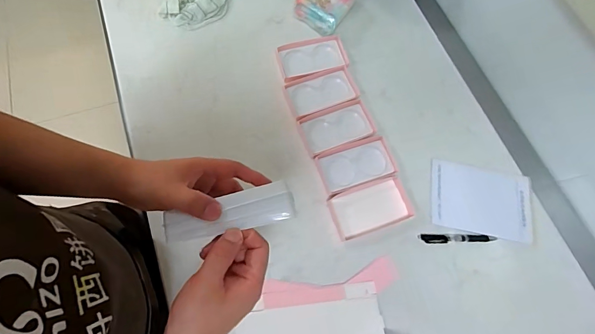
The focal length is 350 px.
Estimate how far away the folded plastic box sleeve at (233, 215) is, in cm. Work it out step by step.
Opposite edges: (164, 234), (292, 197)
Physical size ≈ 13.7 cm
Apparent size = √((292 - 164)² + (234 - 197)²) = 133 px
Depth = focal length · physical size / apparent size = 350 · 13.7 / 133 = 36.1 cm
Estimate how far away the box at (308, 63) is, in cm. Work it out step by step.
Opposite edges: (279, 67), (343, 49)
Physical size ≈ 14.8 cm
Apparent size = √((343 - 279)² + (67 - 49)²) = 66 px
Depth = focal length · physical size / apparent size = 350 · 14.8 / 66 = 78.5 cm
